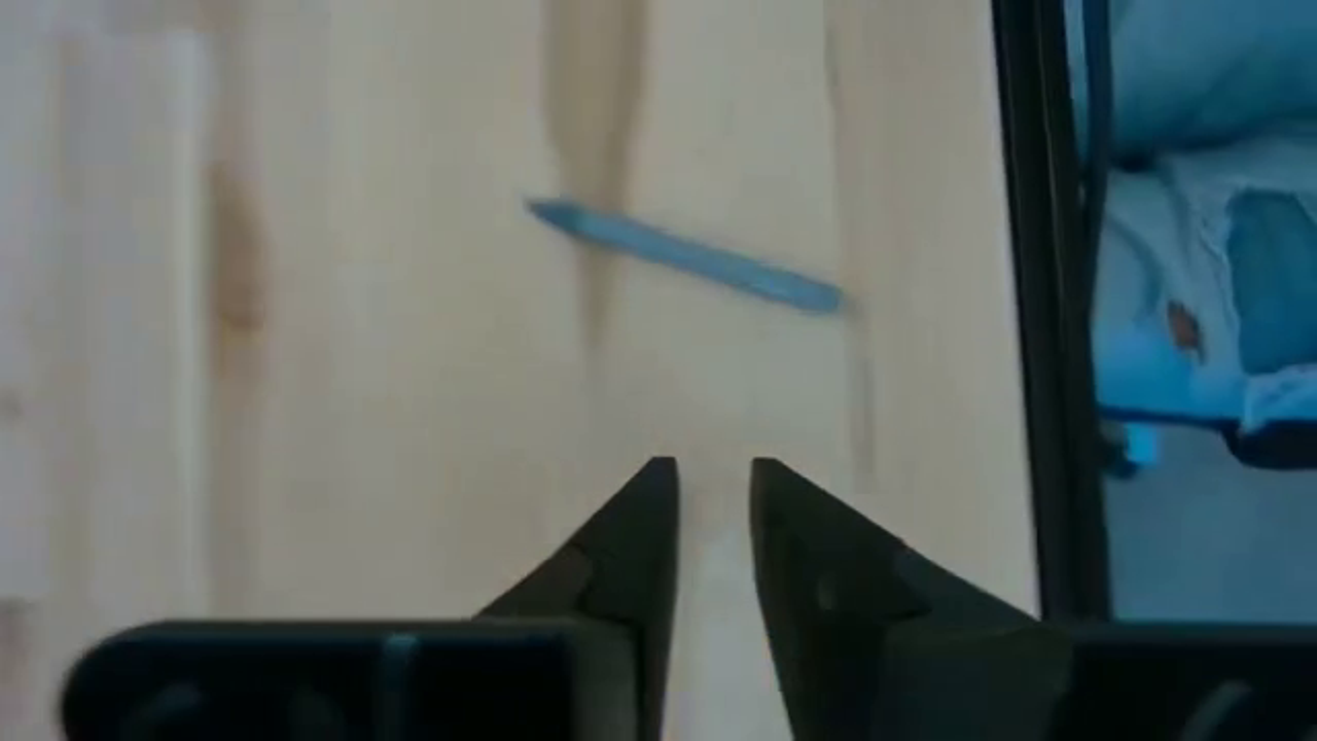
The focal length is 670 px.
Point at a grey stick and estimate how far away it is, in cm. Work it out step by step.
Pixel: (680, 256)
Endpoints: (528, 204), (841, 305)
Size in the image = sqrt((841 - 528)^2 + (305 - 204)^2) = 329 px
Actual size ≈ 9.3 cm
Depth = focal length * actual size / size in the image = 670 * 9.3 / 329 = 18.9 cm
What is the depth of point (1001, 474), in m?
0.191
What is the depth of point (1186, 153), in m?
0.203
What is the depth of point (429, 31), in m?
0.187
